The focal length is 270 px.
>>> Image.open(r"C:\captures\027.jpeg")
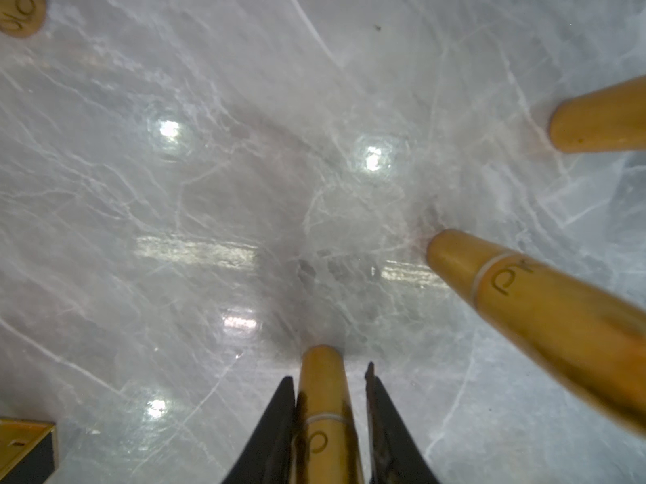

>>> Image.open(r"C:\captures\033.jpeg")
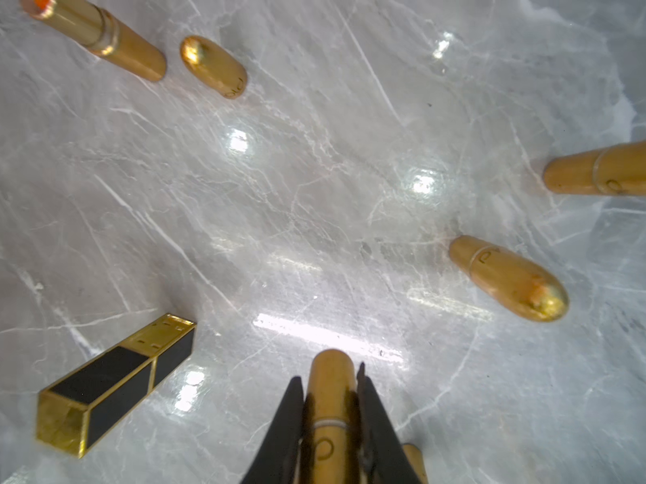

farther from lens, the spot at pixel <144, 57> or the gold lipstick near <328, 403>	the spot at pixel <144, 57>
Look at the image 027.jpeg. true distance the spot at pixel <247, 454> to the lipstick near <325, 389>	3.0 centimetres
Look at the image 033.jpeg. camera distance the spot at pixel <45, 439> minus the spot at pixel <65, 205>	-6.8 centimetres
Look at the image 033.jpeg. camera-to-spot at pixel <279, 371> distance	18.2 centimetres
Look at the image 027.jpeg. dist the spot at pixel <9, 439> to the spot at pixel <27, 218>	8.1 centimetres
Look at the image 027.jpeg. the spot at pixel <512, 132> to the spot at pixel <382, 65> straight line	5.2 centimetres
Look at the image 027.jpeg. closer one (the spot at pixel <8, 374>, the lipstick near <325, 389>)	the lipstick near <325, 389>
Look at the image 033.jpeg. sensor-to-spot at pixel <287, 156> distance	15.8 centimetres
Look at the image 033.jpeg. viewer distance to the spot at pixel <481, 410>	16.4 centimetres
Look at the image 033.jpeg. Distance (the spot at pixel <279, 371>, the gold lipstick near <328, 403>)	10.9 centimetres
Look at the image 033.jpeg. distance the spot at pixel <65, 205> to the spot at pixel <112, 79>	8.5 centimetres
